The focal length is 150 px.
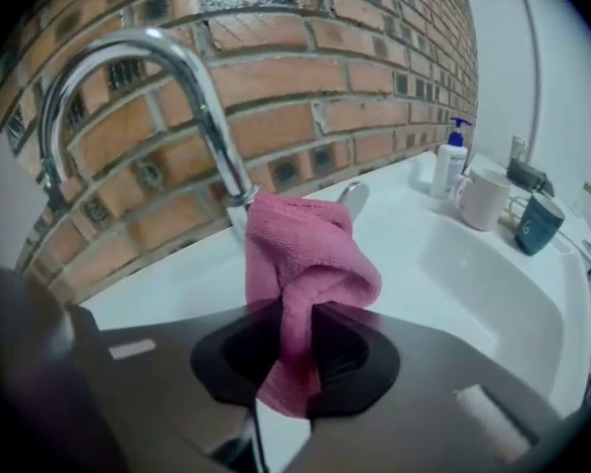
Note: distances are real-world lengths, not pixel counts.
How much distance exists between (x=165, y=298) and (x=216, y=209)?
0.136 metres

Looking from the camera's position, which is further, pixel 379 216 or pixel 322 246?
pixel 379 216

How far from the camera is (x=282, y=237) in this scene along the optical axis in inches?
3.50

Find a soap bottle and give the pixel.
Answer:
(447, 159)

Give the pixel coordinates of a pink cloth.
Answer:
(304, 260)

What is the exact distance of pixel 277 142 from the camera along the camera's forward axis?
166 millimetres

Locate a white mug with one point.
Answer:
(482, 198)

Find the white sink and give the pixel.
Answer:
(500, 286)

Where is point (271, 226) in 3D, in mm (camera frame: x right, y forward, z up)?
(-14, 90, 6)

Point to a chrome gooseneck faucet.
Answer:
(193, 95)

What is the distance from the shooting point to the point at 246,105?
0.417ft

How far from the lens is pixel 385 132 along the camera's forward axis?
222 millimetres

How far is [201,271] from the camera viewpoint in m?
0.177

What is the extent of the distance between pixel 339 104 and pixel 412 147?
250mm

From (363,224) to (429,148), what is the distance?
369 millimetres

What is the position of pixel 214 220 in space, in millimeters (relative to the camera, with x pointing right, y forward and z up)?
(-107, 187, 20)

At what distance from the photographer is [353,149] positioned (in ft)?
0.710

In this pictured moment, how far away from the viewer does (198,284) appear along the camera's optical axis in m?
0.169

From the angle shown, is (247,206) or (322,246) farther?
(247,206)

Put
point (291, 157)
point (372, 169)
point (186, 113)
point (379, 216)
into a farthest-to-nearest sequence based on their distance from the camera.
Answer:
point (372, 169)
point (379, 216)
point (291, 157)
point (186, 113)

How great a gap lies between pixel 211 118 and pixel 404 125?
0.357m

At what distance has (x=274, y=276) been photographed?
98mm

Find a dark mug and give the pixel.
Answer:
[538,224]
